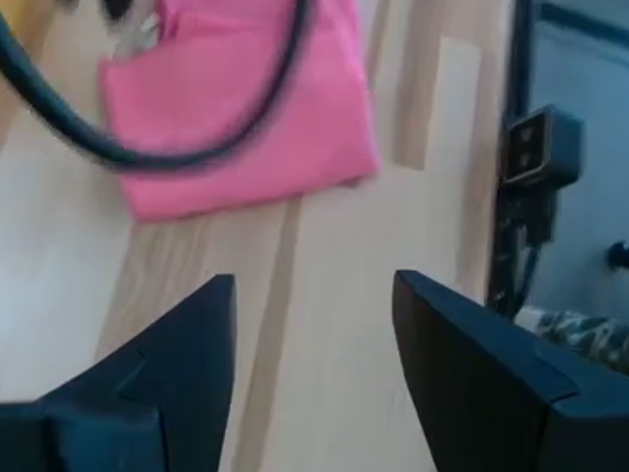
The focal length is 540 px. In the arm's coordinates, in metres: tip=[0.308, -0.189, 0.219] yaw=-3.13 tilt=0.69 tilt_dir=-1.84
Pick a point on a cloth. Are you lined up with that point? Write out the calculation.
Cloth: at (184, 90)
Going straight down, the gripper lands at: (199, 348)
Offset right in the image: about -0.016 m
Offset up in the image: about 0.157 m
Image right, in the arm's axes = (cos(yaw), sin(yaw)) = (cos(-3.13), sin(-3.13)) = (-1.000, -0.012)
Image up, in the arm's axes = (-sin(yaw), cos(yaw)) = (0.012, -1.000)
Move = offset right * image right + offset up * image up = -0.016 * (-1.000, -0.012) + 0.157 * (0.012, -1.000) = (0.018, -0.157) m
Goal = tip + move = (0.308, -0.189) + (0.018, -0.157) = (0.326, -0.346) m
Distance to move = sqrt(0.018^2 + (-0.157)^2) = 0.158 m
Lined up (within 0.02 m)? 0.158 >= 0.02, so no
